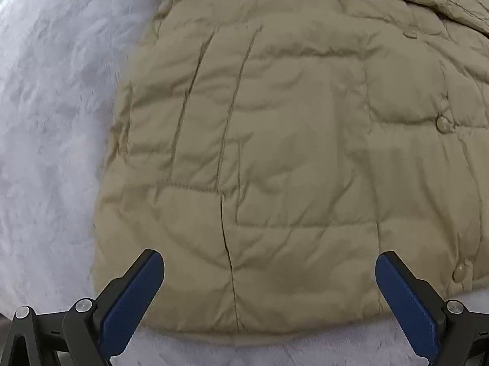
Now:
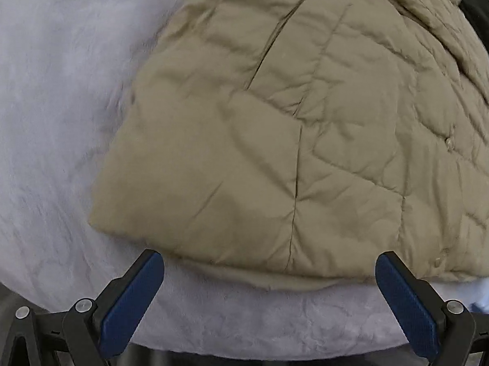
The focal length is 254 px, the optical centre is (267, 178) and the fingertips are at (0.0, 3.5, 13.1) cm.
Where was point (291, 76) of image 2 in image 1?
[202, 153]
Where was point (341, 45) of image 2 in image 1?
[251, 87]
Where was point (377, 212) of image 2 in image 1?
[335, 256]
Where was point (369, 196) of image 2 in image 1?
[318, 243]
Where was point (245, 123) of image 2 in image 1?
[172, 216]
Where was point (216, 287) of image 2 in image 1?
[197, 344]
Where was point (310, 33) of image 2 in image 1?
[213, 96]
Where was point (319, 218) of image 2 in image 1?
[259, 282]
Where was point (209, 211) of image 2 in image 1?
[158, 297]
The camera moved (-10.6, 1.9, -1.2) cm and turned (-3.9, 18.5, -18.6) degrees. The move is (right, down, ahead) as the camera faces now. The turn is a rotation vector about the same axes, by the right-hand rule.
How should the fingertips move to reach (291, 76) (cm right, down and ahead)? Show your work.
Match in image 1: (202, 153)
Lens distortion: small
Without the rotation = (202, 153) rotated by (3.9, -18.5, 18.6) degrees = (120, 93)
Parallax in x = 120 − 291 = -171 px
Pixels from centre = 120 − 267 = -147 px
Depth = (focal length × move right − pixels from centre × move ahead) ÷ parallax = (254 × (-10.6) − (-147) × (-1.2)) ÷ (-171) = (-2692.4 − 176.4) ÷ (-171) = -2868.8 ÷ (-171) = 16.8 cm
Right of the camera ≈ 1.7 cm
Down from the camera ≈ -7.2 cm
Offset = (right, down, depth) − fingertips = (1.7, -7.2, 16.8) − (0.0, 3.5, 13.1) = (1.7, -10.7, 3.7) cm
Between the fingers? no
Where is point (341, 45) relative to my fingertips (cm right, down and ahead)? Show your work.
Match in image 1: (251, 87)
Lens distortion: too large to triangulate
Estimated depth ≈ 17.7 cm
Right of the camera ≈ 5.9 cm
Down from the camera ≈ -10.7 cm
Offset = (right, down, depth) − fingertips = (5.9, -10.7, 17.7) − (0.0, 3.5, 13.1) = (5.9, -14.2, 4.6) cm
Between the fingers? no
